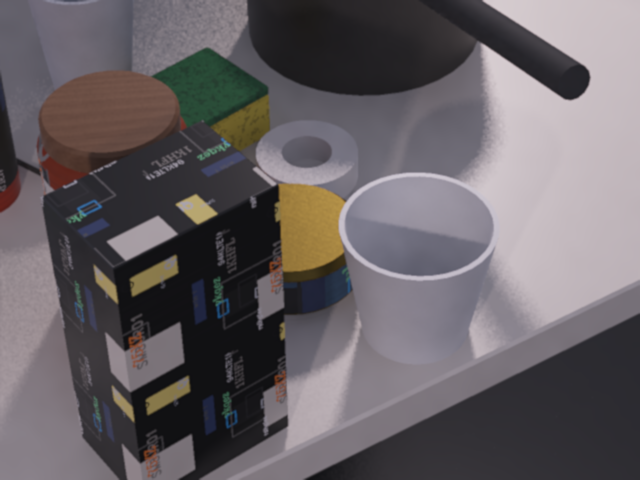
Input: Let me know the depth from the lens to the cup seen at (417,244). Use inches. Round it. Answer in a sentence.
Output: The range from the camera to the cup seen at (417,244) is 36 inches.
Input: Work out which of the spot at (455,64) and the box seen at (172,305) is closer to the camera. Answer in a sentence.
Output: Of the box seen at (172,305) and the spot at (455,64), the one nearer the lens is the box seen at (172,305).
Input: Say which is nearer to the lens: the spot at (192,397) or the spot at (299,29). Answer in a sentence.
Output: In this photo, of the spot at (192,397) and the spot at (299,29), the one closer to the camera is the spot at (192,397).
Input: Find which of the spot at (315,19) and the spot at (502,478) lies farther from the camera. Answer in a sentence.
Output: Given the spot at (315,19) and the spot at (502,478), the farther one from the lens is the spot at (502,478).
